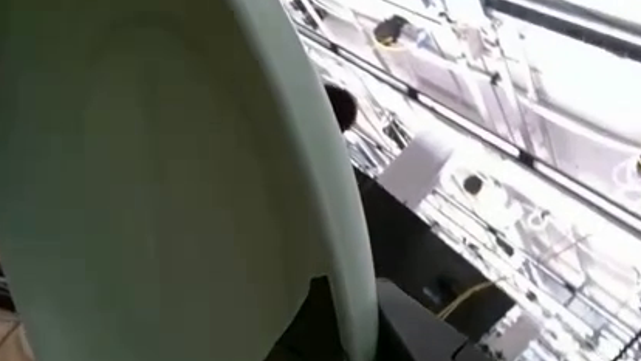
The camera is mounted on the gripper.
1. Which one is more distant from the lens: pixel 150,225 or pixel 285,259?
pixel 150,225
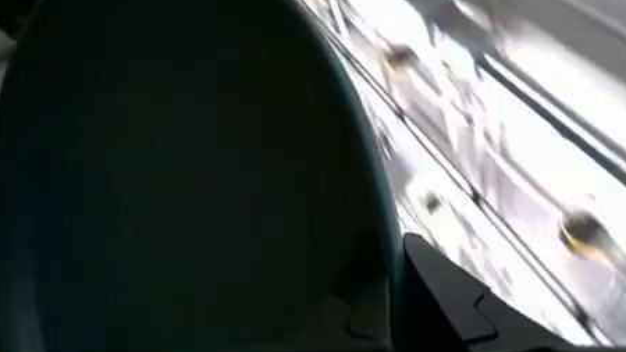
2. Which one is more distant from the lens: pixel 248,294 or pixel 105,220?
pixel 105,220
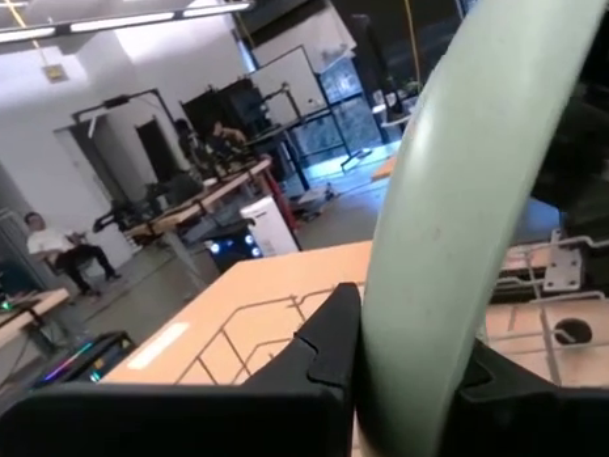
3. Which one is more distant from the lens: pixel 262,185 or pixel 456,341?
pixel 262,185
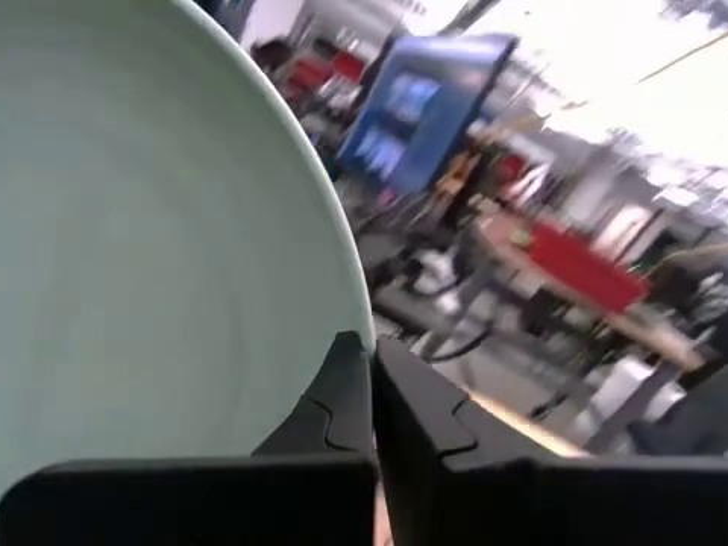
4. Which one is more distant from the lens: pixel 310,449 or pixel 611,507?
pixel 310,449
